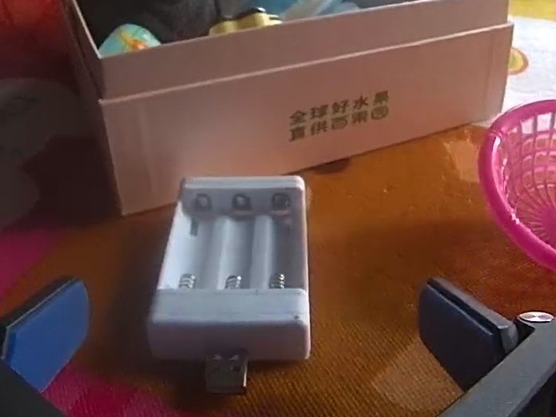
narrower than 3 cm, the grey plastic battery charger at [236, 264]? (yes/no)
no
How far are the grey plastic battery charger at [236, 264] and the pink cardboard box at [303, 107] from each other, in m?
0.076 m
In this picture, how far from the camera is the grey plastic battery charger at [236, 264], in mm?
203 mm
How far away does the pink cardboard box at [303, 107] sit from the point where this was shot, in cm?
24.7 cm
